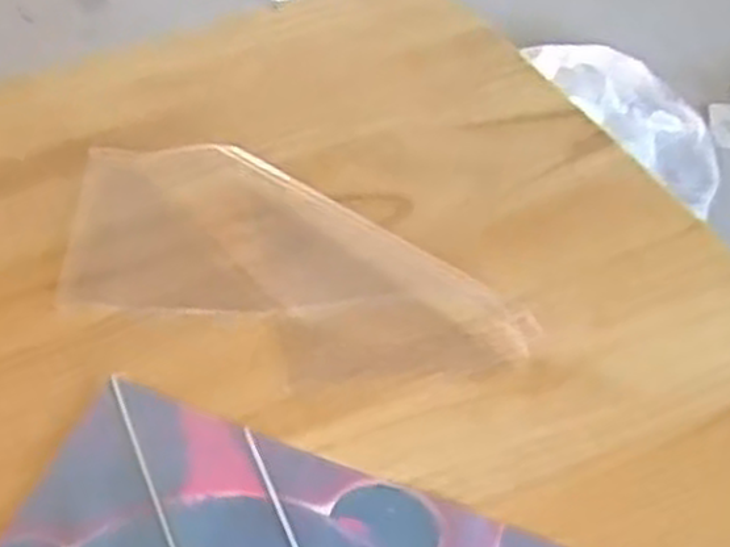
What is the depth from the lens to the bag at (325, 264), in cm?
64.1
